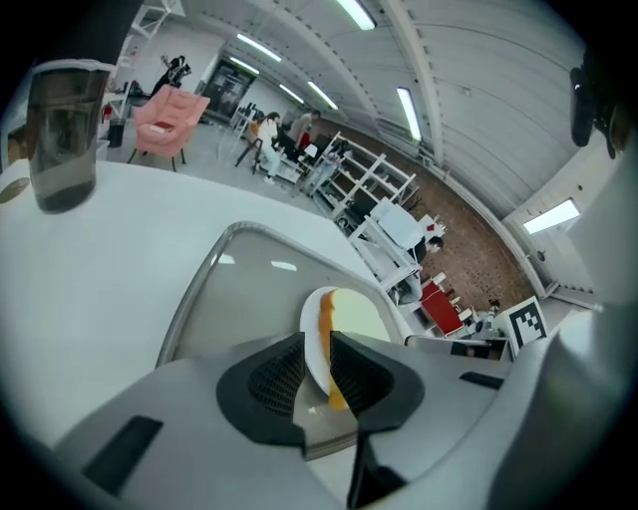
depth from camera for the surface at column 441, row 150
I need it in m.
2.130

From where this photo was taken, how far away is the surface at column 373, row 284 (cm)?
34.5

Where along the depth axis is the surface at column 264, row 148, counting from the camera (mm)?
2126

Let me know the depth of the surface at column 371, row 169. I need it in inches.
126.6

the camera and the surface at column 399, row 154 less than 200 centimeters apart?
nope

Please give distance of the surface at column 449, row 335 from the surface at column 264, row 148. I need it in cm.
473.2

